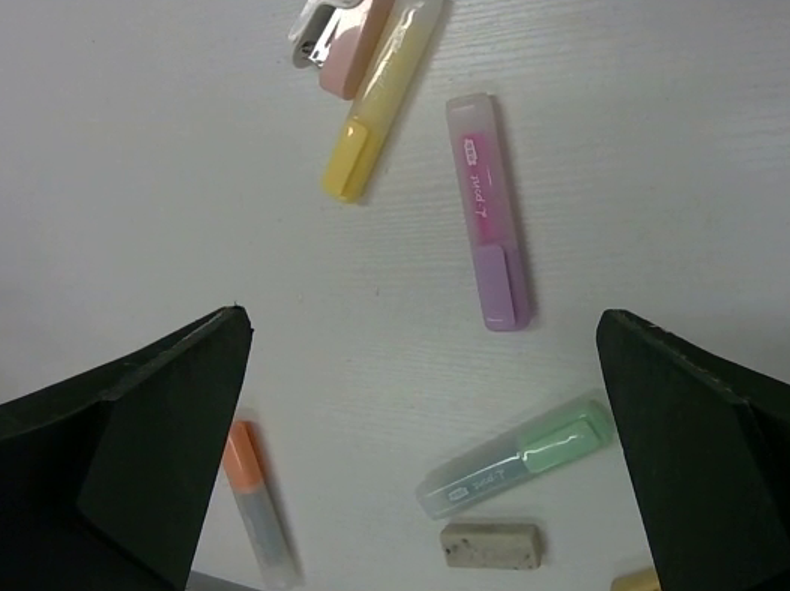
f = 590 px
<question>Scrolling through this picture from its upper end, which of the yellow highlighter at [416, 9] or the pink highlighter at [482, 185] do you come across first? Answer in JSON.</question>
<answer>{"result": "the yellow highlighter"}</answer>
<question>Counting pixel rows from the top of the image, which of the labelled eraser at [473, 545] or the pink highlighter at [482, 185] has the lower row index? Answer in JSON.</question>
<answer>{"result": "the pink highlighter"}</answer>
